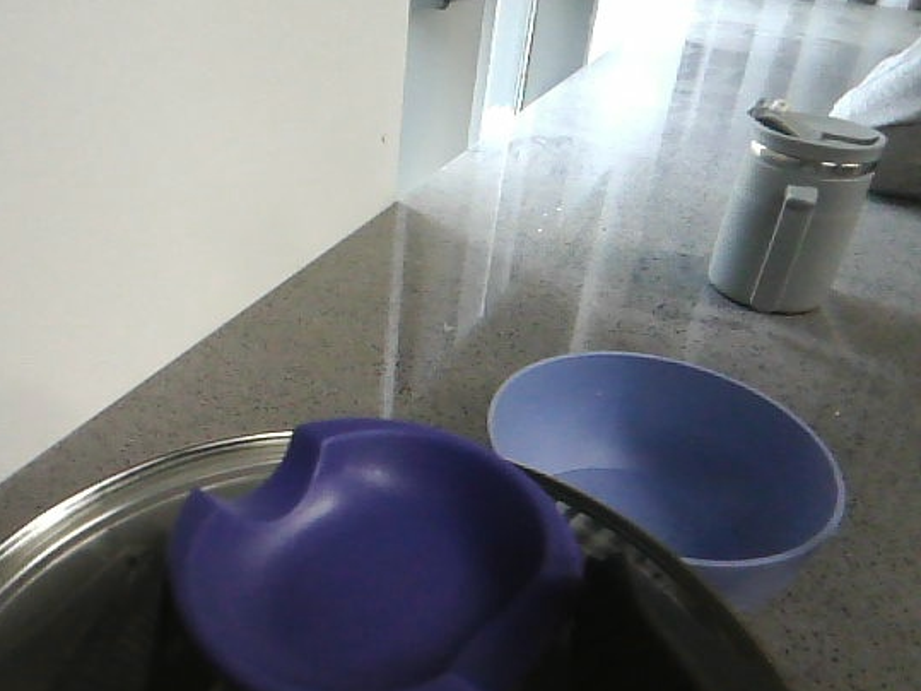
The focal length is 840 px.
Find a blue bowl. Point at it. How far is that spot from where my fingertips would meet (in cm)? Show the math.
Where the fingertips would meet: pixel (374, 612), depth ≈ 11.6 cm
Blue bowl: pixel (385, 587), depth ≈ 11.8 cm
Ahead = object depth − fingertip depth = 11.8 − 11.6 = 0.2 cm
Right of the fingertips ≈ 0.2 cm
Down from the fingertips ≈ -0.3 cm
Total distance = √(ahead² + right² + down²) = √(0.2² + 0.2² + (-0.3)²) = 0.4 cm
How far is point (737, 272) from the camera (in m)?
0.623
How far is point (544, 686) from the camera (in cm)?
11.2
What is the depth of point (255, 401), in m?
0.485
